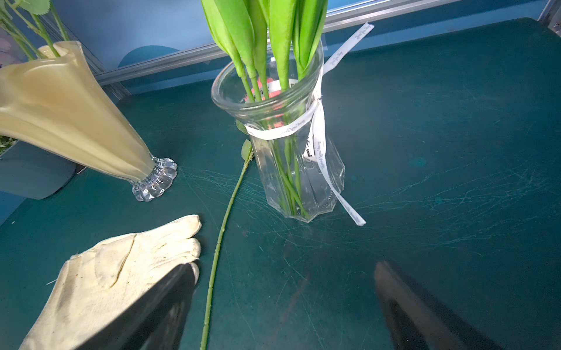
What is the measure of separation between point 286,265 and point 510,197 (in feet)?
0.879

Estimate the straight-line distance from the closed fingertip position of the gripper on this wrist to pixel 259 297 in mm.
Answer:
171

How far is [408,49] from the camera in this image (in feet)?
1.402

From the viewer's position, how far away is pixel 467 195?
23.5cm

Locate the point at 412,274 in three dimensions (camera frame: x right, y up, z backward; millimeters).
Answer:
(139, -108, -207)

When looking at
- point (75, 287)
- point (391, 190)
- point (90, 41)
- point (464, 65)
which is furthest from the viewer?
point (90, 41)

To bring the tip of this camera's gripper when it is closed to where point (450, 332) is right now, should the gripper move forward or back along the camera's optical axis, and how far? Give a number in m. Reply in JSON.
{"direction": "back", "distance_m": 0.038}

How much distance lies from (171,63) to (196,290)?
0.580 metres

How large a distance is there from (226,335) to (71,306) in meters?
0.253

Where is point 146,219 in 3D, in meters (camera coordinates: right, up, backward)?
(-0.242, -0.091, -0.354)

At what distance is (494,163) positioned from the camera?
24.6cm

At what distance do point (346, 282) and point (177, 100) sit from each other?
62.8cm

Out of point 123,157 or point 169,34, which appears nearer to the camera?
point 123,157

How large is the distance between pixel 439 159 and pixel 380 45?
1.061 ft

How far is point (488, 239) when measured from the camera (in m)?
0.206

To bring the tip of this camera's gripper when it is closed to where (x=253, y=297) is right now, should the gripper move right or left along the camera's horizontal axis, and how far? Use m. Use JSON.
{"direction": "left", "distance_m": 0.033}

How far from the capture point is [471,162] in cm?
25.6

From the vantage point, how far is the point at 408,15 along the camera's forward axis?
16.33 inches

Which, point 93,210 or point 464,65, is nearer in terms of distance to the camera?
point 464,65

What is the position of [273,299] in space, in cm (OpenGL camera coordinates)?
(-0.9, -14.6, -22.9)

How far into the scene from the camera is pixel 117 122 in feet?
0.971

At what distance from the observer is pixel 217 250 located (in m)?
0.280

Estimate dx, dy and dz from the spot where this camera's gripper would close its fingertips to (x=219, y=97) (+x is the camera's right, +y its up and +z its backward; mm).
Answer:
(-50, 102, -64)

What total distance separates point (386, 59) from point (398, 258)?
386 millimetres

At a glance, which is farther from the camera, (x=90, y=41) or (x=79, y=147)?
(x=90, y=41)

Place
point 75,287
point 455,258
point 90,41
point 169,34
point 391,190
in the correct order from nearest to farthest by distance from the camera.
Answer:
point 455,258
point 391,190
point 75,287
point 169,34
point 90,41

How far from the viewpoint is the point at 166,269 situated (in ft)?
0.912
